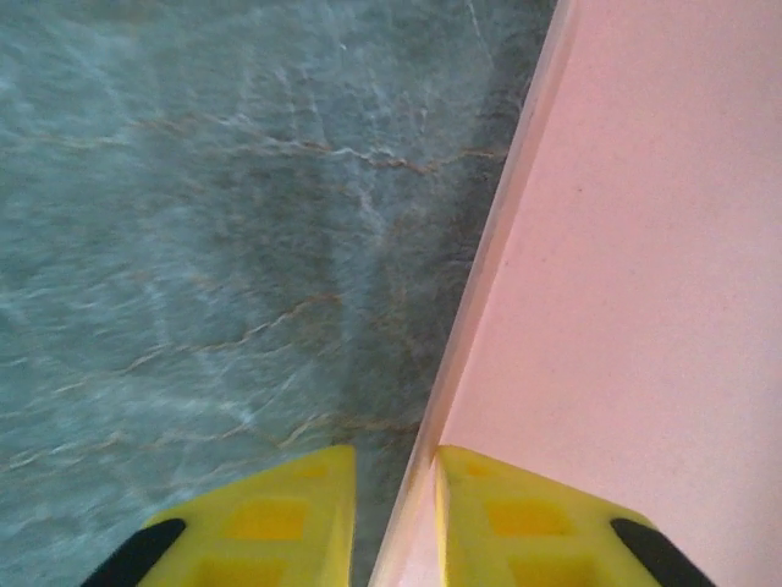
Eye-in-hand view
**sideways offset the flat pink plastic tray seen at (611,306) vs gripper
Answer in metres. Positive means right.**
+0.043

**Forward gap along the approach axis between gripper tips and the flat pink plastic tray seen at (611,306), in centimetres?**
1.7

